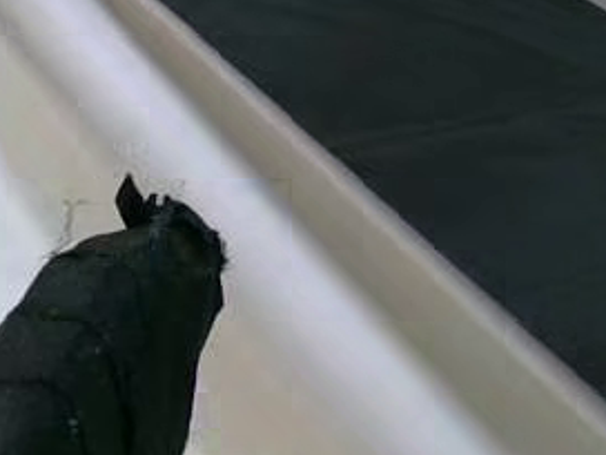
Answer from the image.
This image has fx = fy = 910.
> Please tell me the depth of point (161, 382) as seen from the camera.
A. 9 cm
B. 16 cm
A
> Is the camera more than 5 cm away from point (101, 342)?
A. No
B. Yes
B
> From the camera, how far is point (123, 326)?
A. 8 cm
B. 5 cm
A
> Looking at this photo, what's the depth of point (52, 342)?
A. 16 cm
B. 8 cm
C. 2 cm
D. 4 cm
B
> distance camera point (85, 288)
A. 8 cm
B. 4 cm
A
> Which one's further back, point (16, 208) or point (179, 306)?
A. point (179, 306)
B. point (16, 208)
B
